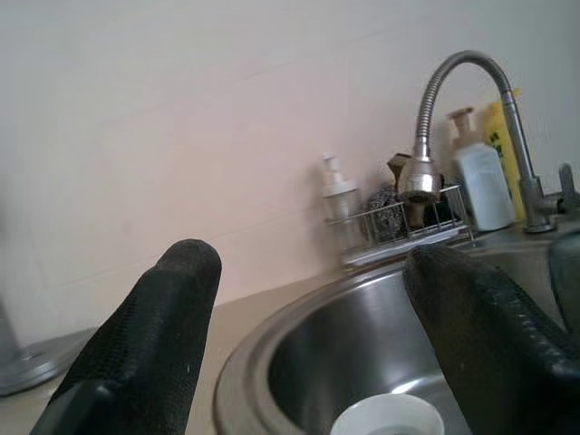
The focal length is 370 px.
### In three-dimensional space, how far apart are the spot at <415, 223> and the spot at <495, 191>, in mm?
128 mm

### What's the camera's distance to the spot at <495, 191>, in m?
0.561 m

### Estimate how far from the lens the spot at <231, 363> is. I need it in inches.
15.4 in

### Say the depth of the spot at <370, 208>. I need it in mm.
579 mm

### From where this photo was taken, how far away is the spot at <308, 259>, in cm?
63.0 cm

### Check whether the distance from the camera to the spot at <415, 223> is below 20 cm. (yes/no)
no

